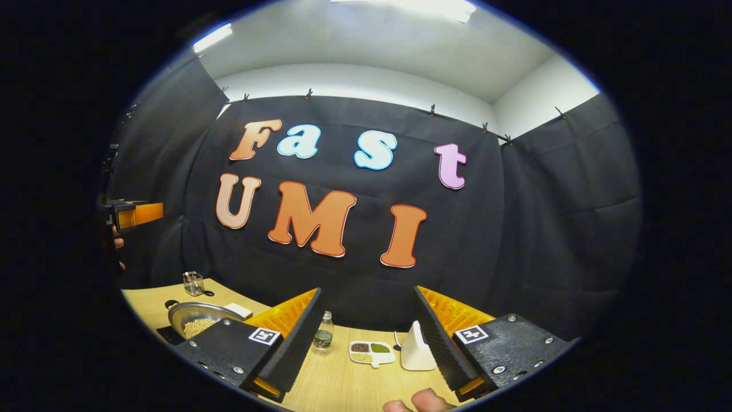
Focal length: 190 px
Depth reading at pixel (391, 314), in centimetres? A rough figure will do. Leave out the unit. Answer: 66
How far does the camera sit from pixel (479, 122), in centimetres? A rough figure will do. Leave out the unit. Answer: 159
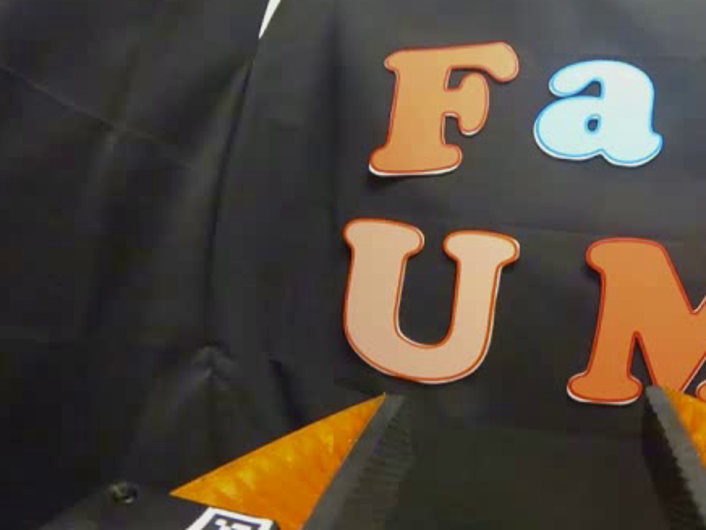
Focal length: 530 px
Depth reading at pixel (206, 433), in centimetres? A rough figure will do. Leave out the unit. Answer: 91
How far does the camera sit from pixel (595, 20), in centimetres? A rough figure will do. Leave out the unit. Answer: 78
